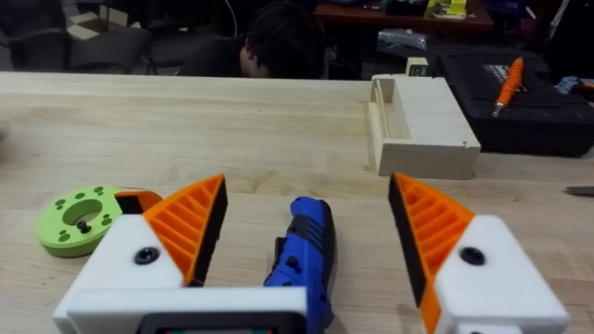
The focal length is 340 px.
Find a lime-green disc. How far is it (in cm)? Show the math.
Position in the image: (87, 205)
Opposite edges: (50, 253), (103, 185)
Apparent span = sqrt((103 - 50)^2 + (253 - 185)^2) = 86 px
True span ≈ 8.7 cm
Depth = focal length * true span / apparent span = 340 * 8.7 / 86 = 34.4 cm
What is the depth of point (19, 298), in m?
0.305
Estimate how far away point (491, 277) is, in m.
0.113
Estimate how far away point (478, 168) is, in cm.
43.9
